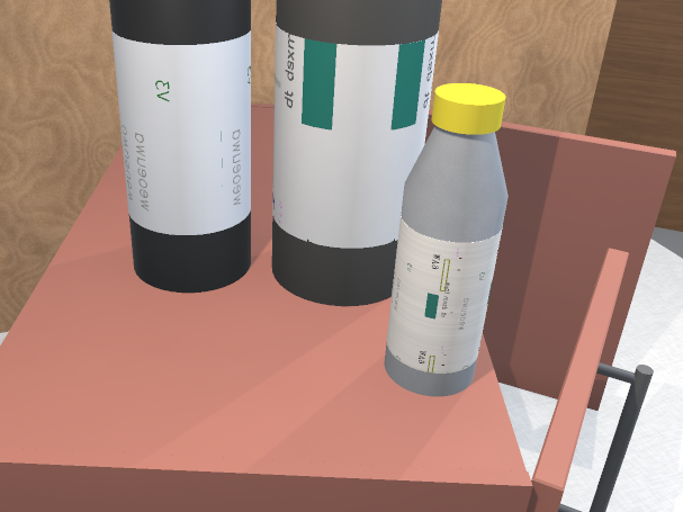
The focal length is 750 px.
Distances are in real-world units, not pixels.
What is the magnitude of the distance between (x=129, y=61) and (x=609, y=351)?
0.604 meters

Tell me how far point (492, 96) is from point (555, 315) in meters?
0.522

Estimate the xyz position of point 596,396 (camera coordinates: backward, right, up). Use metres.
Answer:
(-0.833, 0.275, -0.152)

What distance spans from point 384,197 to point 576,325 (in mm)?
455

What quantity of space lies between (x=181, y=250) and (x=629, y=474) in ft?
1.809

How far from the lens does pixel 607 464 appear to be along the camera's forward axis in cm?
57.5

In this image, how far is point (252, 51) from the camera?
1.013 m

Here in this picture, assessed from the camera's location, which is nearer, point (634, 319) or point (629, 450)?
point (629, 450)

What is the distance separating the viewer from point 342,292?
445mm

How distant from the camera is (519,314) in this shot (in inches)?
32.38

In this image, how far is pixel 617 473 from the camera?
1.886ft

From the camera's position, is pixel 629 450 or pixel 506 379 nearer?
pixel 629 450

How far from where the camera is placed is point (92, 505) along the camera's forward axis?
0.339m

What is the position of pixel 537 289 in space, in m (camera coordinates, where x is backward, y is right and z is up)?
(-0.801, 0.204, -0.035)

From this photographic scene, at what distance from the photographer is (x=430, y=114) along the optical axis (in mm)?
757

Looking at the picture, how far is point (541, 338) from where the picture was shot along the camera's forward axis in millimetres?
825
